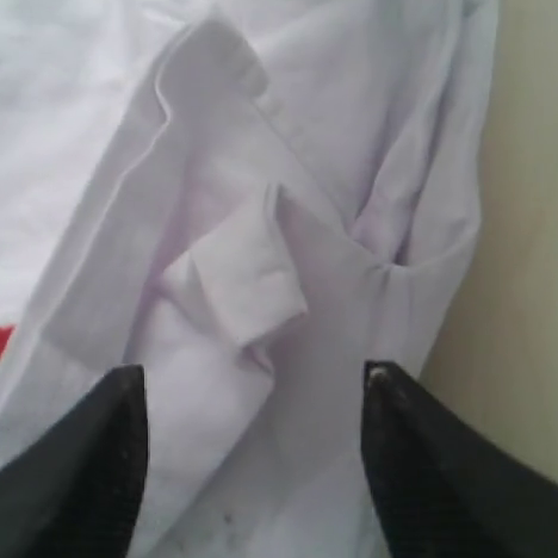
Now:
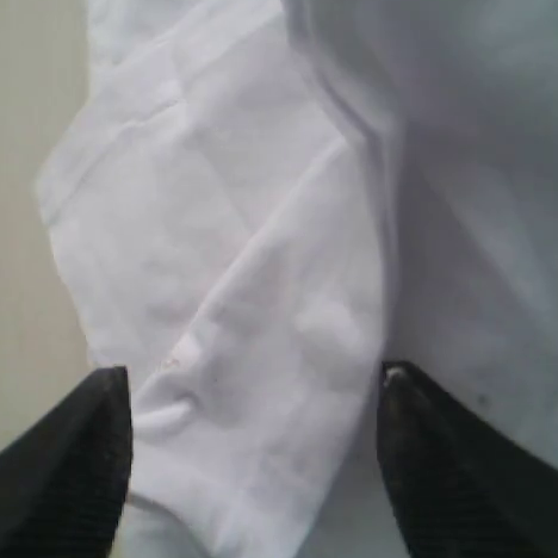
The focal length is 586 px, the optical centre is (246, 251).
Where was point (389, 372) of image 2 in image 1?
on the gripper
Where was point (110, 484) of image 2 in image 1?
on the gripper
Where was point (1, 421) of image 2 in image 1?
out of view
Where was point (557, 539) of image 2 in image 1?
on the gripper
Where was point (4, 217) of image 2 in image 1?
out of view
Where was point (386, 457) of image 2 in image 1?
on the gripper
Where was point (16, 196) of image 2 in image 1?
out of view
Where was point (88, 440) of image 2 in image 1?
on the gripper
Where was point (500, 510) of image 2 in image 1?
on the gripper
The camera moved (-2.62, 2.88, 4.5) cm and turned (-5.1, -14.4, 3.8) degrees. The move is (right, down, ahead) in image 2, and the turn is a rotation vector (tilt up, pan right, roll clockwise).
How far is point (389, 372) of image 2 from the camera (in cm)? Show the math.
In image 1: it moves with the camera, so can't triangulate
Depth by eye ≈ 11.0 cm
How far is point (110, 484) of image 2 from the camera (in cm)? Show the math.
In image 1: it moves with the camera, so can't triangulate
Depth by eye ≈ 10.4 cm
